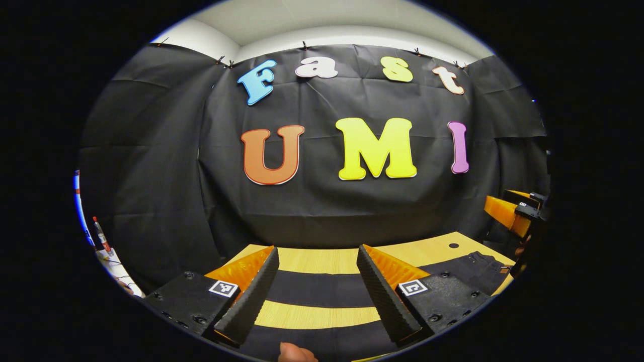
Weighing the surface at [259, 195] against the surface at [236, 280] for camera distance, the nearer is the surface at [236, 280].
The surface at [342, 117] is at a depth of 0.664 metres.
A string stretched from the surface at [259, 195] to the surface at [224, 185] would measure 0.195 metres.
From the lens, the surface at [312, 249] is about 0.743 metres away.
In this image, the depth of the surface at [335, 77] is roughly 0.655 metres.
